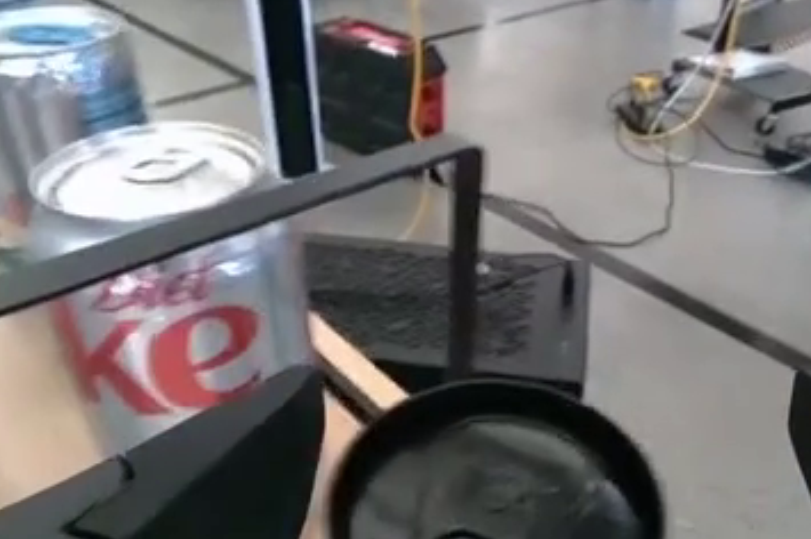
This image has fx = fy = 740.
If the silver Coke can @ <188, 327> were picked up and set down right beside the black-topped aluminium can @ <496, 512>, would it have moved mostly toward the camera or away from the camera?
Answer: toward the camera
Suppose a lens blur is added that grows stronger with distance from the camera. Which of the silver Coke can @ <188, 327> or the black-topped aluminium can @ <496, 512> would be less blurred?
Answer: the black-topped aluminium can
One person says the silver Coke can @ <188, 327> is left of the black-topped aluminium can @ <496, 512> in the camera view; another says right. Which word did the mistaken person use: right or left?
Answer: right
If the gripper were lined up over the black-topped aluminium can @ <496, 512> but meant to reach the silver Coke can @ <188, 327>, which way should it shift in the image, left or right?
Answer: left
